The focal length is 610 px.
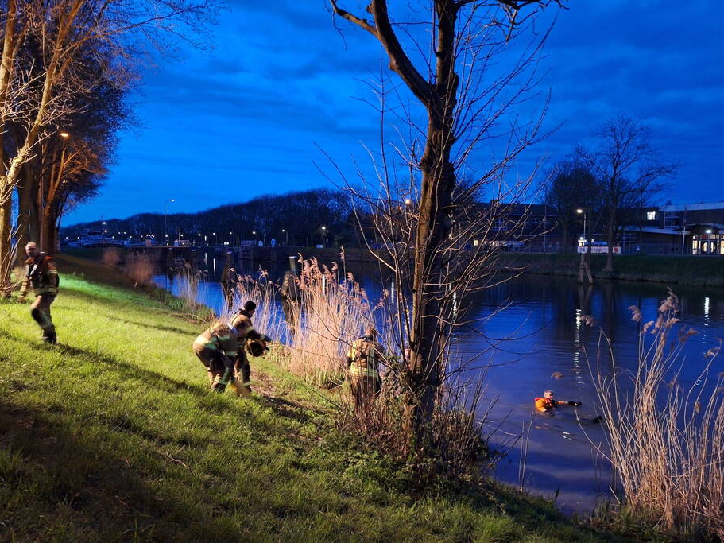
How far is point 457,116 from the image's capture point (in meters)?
5.05

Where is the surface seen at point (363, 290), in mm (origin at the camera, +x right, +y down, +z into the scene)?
(32, 354, 11322)

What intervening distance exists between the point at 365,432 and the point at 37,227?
23.2m

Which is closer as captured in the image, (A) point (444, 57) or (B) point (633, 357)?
(A) point (444, 57)

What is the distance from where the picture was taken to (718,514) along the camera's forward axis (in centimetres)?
572

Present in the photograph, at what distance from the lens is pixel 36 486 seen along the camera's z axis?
3.86 meters

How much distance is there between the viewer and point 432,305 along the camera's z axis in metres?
5.43

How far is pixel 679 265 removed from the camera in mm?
46649

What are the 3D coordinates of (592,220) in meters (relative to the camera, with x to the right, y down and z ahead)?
(22.52, -4.97, 59.16)

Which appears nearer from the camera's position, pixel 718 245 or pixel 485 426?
pixel 485 426

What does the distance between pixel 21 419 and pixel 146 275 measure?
104 ft

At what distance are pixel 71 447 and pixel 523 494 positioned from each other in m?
4.52

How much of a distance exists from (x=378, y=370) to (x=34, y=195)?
878 inches

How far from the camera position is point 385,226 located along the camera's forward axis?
18.4 feet

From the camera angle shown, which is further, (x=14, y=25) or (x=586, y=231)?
(x=586, y=231)

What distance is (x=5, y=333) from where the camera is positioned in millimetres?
8127

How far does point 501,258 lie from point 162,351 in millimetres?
6001

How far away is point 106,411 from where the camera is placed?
18.4 feet

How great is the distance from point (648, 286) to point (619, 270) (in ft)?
27.9

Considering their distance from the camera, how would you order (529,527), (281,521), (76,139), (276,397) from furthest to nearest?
(76,139) → (276,397) → (529,527) → (281,521)

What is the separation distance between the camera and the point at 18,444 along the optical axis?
443 cm

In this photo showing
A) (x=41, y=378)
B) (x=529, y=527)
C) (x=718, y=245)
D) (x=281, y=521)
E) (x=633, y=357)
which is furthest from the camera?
(x=718, y=245)

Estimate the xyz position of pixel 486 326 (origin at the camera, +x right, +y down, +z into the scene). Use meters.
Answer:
(4.63, 2.03, 22.54)
